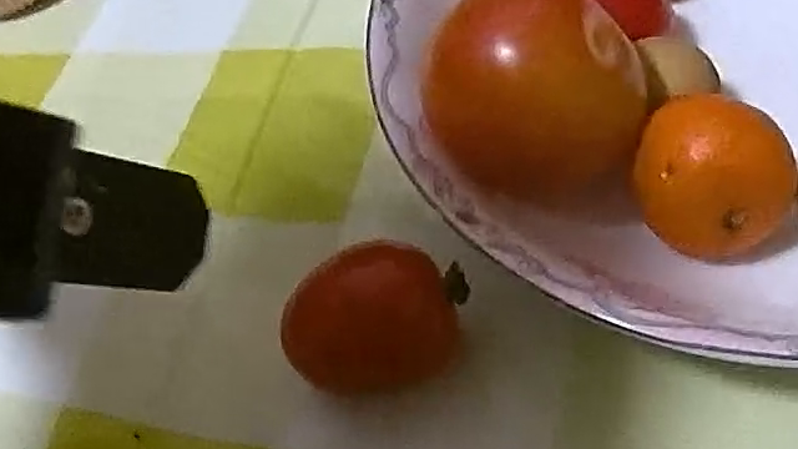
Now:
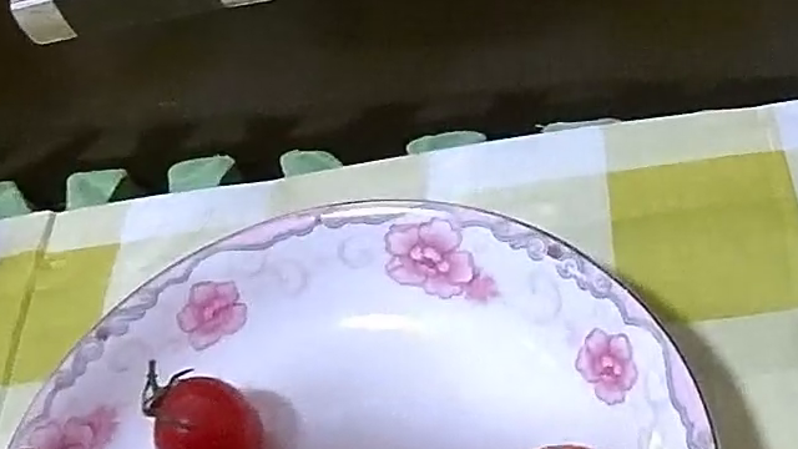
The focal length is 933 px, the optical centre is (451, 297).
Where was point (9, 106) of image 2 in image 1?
out of view
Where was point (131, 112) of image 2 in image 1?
out of view
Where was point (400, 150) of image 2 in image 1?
out of view
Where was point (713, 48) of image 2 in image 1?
out of view
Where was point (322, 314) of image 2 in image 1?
out of view
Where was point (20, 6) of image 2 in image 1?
out of view
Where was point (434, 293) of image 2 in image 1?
out of view
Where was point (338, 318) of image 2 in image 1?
out of view
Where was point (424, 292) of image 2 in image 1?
out of view
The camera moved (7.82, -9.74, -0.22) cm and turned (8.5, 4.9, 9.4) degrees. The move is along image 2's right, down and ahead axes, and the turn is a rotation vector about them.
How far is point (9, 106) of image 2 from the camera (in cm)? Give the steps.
In image 1: out of view, so can't triangulate
Depth by eye ≈ 32.0 cm
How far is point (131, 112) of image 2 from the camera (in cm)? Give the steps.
In image 1: out of view, so can't triangulate
Depth by eye ≈ 31.8 cm
